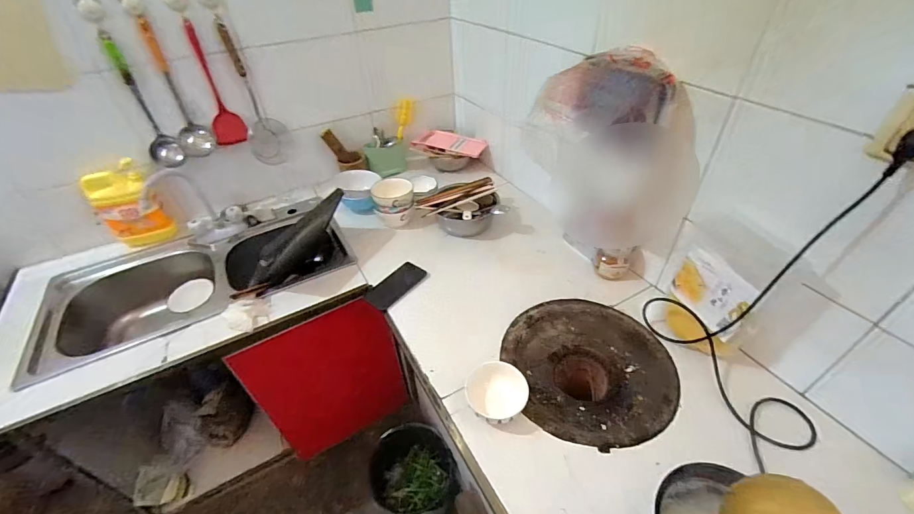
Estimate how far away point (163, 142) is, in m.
0.983
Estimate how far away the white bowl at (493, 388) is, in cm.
72.5
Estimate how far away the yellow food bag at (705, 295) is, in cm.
77.0
